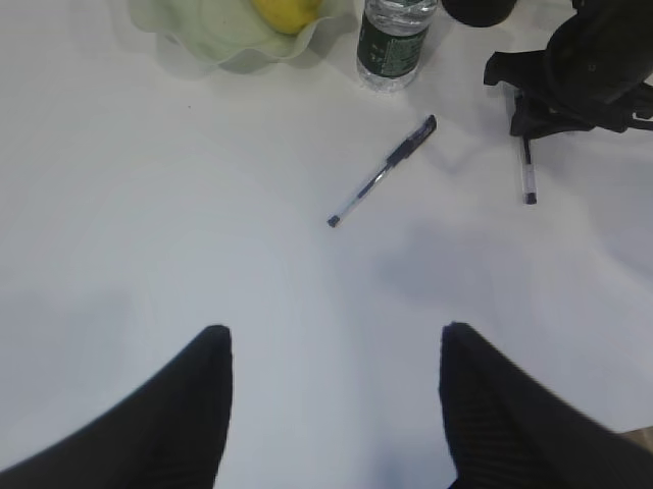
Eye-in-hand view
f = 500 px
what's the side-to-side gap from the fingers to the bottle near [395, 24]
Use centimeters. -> About 5.2 centimeters right, I think.
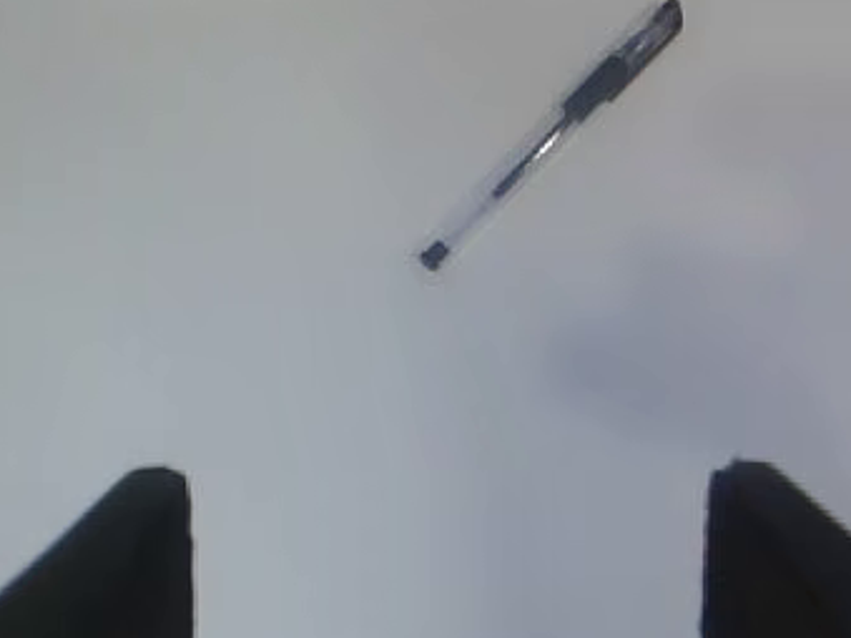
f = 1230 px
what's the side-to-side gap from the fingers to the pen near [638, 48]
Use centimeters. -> About 7.9 centimeters right, I think.
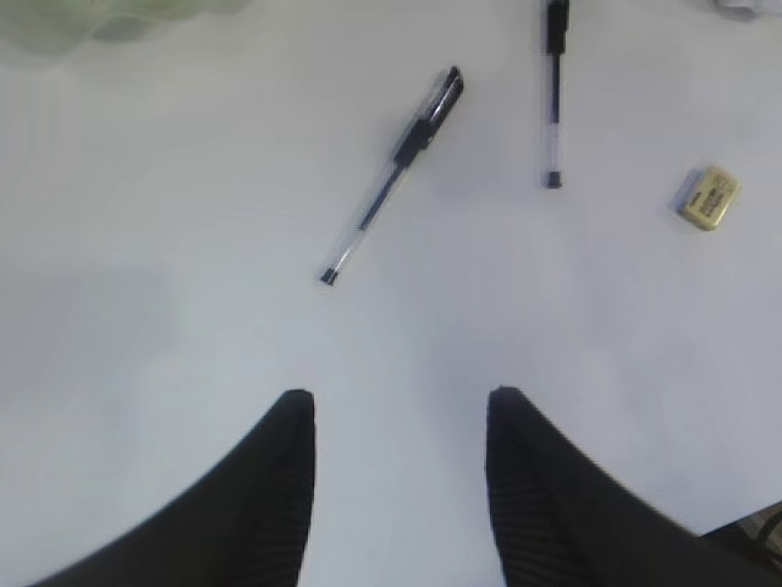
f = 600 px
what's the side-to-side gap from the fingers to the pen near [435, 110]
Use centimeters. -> About 2.2 centimeters right, I think.
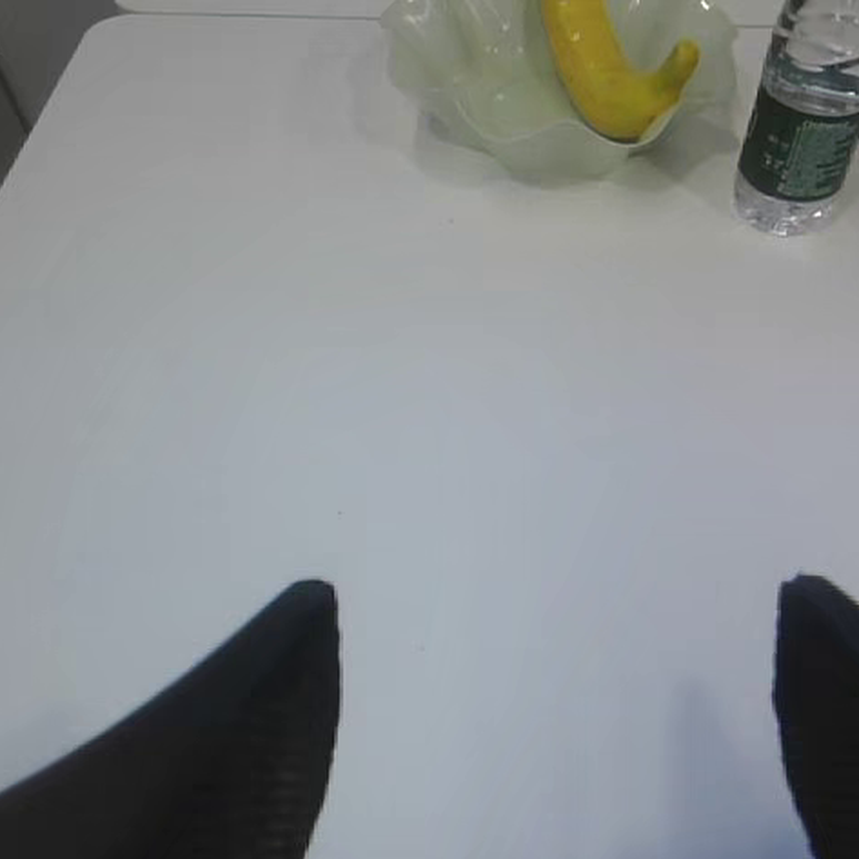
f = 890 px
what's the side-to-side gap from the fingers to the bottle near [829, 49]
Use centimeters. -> About 13.4 centimeters right, I think.
